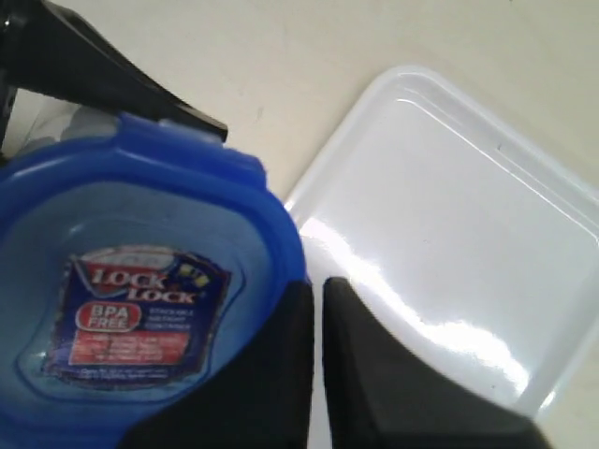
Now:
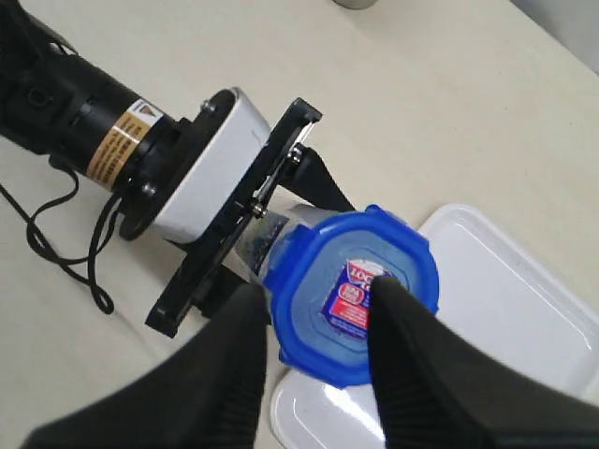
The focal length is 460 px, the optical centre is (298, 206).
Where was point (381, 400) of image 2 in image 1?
on the gripper
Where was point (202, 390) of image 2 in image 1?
on the gripper
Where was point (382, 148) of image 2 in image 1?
out of view
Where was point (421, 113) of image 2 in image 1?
out of view
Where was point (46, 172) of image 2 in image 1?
out of view
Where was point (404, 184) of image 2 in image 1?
[318, 46]
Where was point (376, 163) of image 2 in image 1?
[270, 16]
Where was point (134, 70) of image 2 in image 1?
out of view
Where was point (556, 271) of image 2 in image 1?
[555, 147]
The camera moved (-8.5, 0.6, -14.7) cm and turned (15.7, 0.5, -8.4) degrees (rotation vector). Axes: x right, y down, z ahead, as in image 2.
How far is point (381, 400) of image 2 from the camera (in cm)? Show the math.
In image 1: it moves with the camera, so can't triangulate
Depth by eye: about 10.0 cm
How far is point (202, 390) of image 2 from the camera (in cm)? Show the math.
In image 1: it moves with the camera, so can't triangulate
Depth by eye: about 6.6 cm
